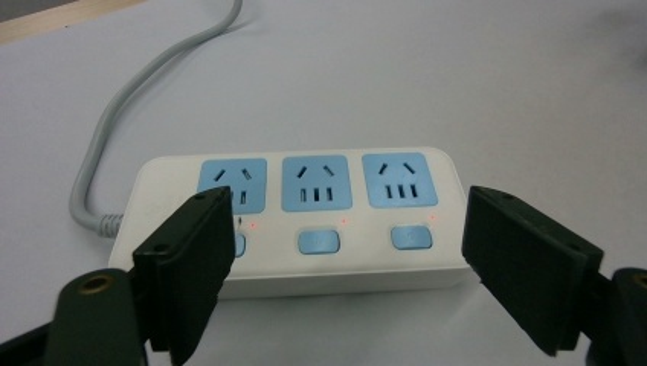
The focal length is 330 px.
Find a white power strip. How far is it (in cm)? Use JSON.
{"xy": [348, 215], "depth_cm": 15.8}
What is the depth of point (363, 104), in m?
0.249
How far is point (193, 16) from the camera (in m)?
0.322
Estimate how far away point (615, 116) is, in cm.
24.8
